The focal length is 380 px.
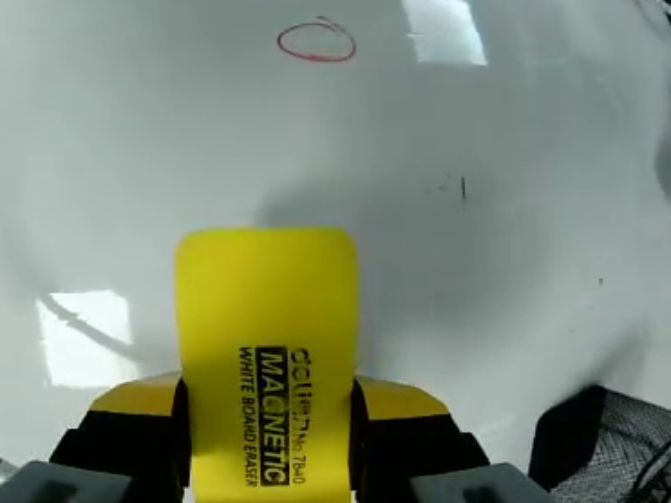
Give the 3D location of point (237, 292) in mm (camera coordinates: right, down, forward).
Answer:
(-24, 10, 90)

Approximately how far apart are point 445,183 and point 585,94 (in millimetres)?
157

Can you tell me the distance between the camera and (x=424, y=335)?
19.0 centimetres

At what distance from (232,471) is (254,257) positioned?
0.06m

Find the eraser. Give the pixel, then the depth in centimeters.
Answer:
[264, 351], 9.1 centimeters

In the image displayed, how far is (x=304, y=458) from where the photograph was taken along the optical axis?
0.302 feet

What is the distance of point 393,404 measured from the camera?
0.09 meters

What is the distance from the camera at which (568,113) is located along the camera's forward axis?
8.59 inches

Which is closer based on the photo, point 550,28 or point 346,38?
point 346,38

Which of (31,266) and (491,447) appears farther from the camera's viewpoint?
(491,447)

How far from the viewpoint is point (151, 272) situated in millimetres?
159

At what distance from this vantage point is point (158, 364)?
0.16 m

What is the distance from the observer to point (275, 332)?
0.09 m

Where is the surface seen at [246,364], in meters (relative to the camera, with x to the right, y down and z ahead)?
(-0.021, 0.028, 0.090)

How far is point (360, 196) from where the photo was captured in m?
0.18

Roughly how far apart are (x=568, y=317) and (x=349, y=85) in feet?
0.65

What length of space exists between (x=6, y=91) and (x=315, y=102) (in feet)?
0.57

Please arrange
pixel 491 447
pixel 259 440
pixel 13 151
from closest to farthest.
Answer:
1. pixel 259 440
2. pixel 13 151
3. pixel 491 447
